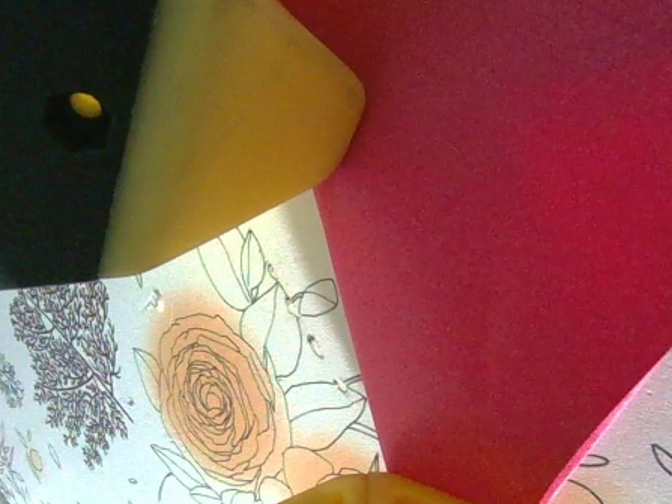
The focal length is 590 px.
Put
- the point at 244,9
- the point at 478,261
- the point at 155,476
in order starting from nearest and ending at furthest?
the point at 244,9 < the point at 478,261 < the point at 155,476

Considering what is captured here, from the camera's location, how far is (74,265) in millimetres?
65

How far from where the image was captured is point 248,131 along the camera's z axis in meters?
0.068

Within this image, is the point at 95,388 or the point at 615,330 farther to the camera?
the point at 95,388

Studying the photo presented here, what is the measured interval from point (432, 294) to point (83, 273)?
4.6 centimetres

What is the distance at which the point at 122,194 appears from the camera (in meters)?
0.062

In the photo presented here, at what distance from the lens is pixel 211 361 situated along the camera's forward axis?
4.81 inches

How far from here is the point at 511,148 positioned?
73 mm

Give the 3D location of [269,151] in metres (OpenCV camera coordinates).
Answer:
(-0.008, -0.012, 0.073)

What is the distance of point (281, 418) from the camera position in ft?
0.367

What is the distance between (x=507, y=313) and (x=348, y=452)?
0.140ft

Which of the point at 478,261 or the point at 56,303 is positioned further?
the point at 56,303

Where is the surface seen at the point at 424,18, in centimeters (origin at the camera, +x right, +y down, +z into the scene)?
(1.2, -3.0, 7.7)

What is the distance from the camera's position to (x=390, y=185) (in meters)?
0.085

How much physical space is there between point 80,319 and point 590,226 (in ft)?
0.425

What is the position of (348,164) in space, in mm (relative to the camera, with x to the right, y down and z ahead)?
(2, -13, 89)

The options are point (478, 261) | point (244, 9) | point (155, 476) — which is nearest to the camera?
point (244, 9)

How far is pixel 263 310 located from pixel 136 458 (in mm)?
68

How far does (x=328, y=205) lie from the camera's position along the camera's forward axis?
0.306ft

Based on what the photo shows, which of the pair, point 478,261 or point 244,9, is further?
point 478,261

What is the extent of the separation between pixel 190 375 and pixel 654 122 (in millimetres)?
101

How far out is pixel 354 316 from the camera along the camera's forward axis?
9.4 centimetres

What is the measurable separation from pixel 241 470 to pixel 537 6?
0.334 ft
